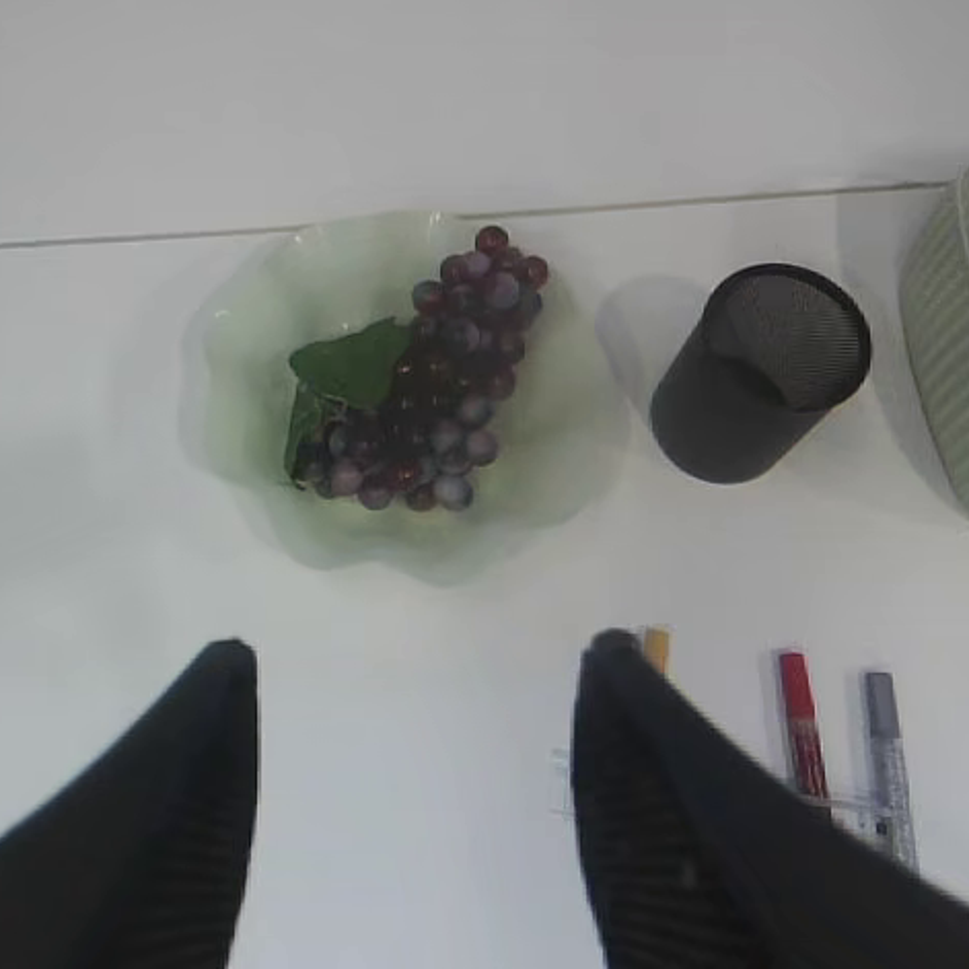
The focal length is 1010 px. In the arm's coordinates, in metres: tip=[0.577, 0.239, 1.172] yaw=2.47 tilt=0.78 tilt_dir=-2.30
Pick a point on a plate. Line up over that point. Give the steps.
Plate: pixel (235, 371)
Going straight down, the gripper lands at: (355, 837)
Error right in the picture ≈ -0.072 m
Error up in the picture ≈ 0.232 m
Picture right, in the arm's axes = (cos(yaw), sin(yaw)) = (cos(2.47), sin(2.47)) = (-0.783, 0.622)
Picture up, in the arm's axes = (-sin(yaw), cos(yaw)) = (-0.622, -0.783)
Move = error right * picture right + error up * picture up = -0.072 * (-0.783, 0.622) + 0.232 * (-0.622, -0.783) = (-0.088, -0.226) m
Goal = tip + move = (0.577, 0.239) + (-0.088, -0.226) = (0.489, 0.013) m
Distance to move = sqrt((-0.088)^2 + (-0.226)^2) = 0.243 m
Lined up already (within 0.02 m)? 0.243 >= 0.02, so no
